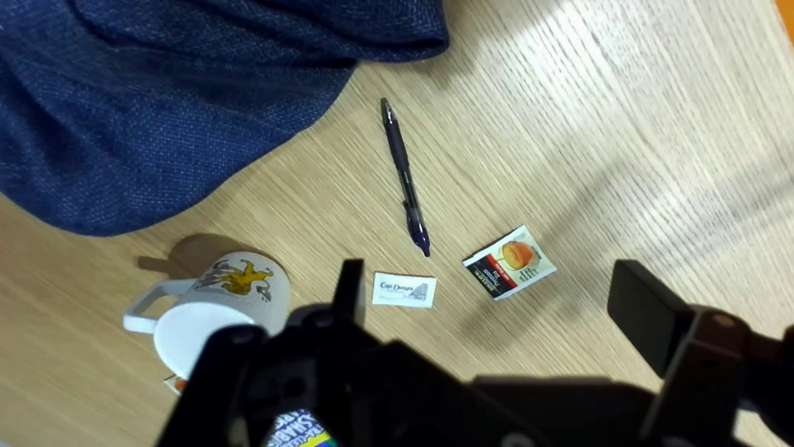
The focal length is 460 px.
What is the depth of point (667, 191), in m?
0.363
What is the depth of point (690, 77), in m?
0.320
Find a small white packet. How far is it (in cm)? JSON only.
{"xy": [406, 290], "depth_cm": 42.5}
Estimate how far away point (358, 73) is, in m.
0.333
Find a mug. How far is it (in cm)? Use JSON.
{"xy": [238, 295], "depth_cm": 35.0}
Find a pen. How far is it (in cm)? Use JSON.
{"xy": [417, 230], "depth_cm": 38.6}
